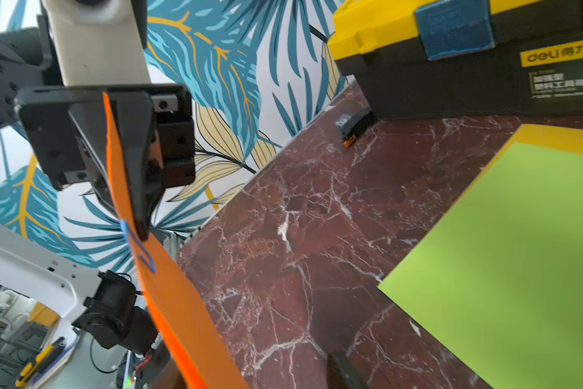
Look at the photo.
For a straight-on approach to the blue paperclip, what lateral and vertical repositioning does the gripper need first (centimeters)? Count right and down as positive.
[-4.9, -3.6]
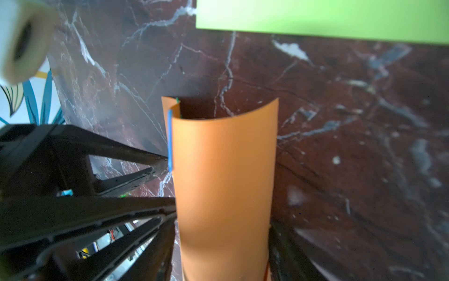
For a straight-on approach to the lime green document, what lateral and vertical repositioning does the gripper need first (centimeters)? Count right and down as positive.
[+2.2, -10.1]
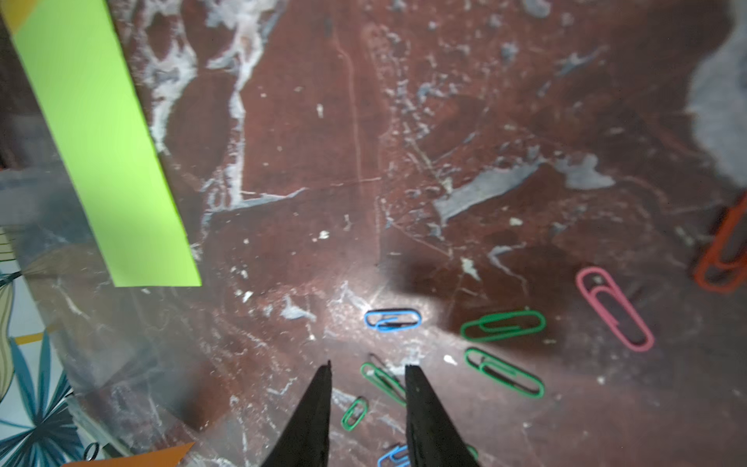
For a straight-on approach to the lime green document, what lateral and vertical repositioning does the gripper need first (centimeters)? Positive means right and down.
[-21.6, -11.6]
